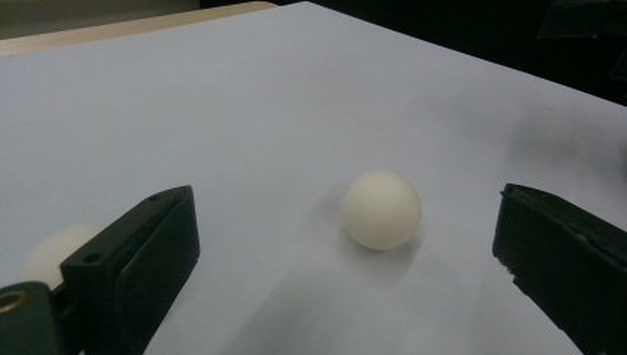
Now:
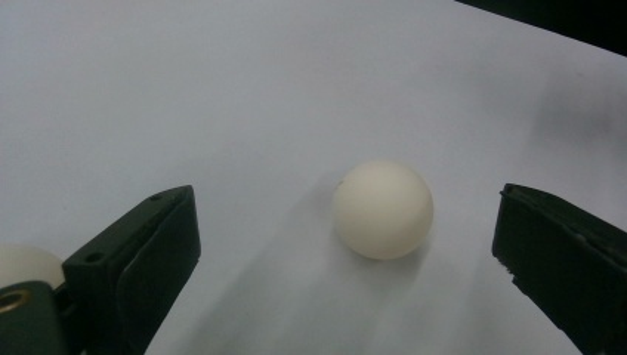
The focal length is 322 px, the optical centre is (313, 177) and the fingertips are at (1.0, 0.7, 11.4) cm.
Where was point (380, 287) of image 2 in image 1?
[382, 275]
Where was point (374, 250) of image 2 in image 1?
[376, 240]
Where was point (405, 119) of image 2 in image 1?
[399, 143]
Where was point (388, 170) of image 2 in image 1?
[387, 178]
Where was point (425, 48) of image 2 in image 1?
[415, 86]
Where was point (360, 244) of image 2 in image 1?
[364, 236]
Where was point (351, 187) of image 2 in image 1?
[357, 190]
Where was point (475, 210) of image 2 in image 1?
[460, 217]
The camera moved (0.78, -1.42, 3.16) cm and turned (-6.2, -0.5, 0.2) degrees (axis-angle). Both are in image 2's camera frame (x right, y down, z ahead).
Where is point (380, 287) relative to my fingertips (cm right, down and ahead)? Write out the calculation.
Match in image 1: (382, 275)
Lens distortion: small
Corrected for the turn = (382, 275) rotated by (6.2, 0.5, -0.2) degrees = (383, 238)
Disparity in y = 238 - 287 = -49 px
Pixels from centre = 238 - 177 = 61 px
Depth = (focal length * move down - pixels from centre * move ahead) / disparity = (322 * (-1.42) - 61 * 3.16) / (-49) = (-457.24 - 192.76) / (-49) = -650 / (-49) = 13.3 cm
Right of the camera = (x - centre x) * depth / focal length = (380 - 313) * 13.3 / 322 = 2.8 cm
Down from the camera = (y - centre y) * depth / focal length = (287 - 177) * 13.3 / 322 = 4.5 cm
From the fingertips = (right, down, depth) - fingertips = (2.8, 4.5, 13.3) - (1.0, 0.7, 11.4) = (1.8, 3.8, 1.9) cm
If I closed now, would that point be between the fingertips? no
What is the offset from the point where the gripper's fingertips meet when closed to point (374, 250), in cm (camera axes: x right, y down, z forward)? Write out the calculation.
Match in image 1: (376, 240)
Lens distortion: small
Corrected for the turn = (376, 240) rotated by (6.2, 0.5, -0.2) degrees = (378, 204)
Disparity in y = 204 - 250 = -46 px
Pixels from centre = 204 - 177 = 27 px
Depth = (focal length * move down - pixels from centre * move ahead) / disparity = (322 * (-1.42) - 27 * 3.16) / (-46) = (-457.24 - 85.32) / (-46) = -542.56 / (-46) = 11.8 cm
Right of the camera = (x - centre x) * depth / focal length = (374 - 313) * 11.8 / 322 = 2.2 cm
Down from the camera = (y - centre y) * depth / focal length = (250 - 177) * 11.8 / 322 = 2.7 cm
From the fingertips = (right, down, depth) - fingertips = (2.2, 2.7, 11.8) - (1.0, 0.7, 11.4) = (1.2, 2.0, 0.4) cm
If I closed now, would that point be between the fingertips? no
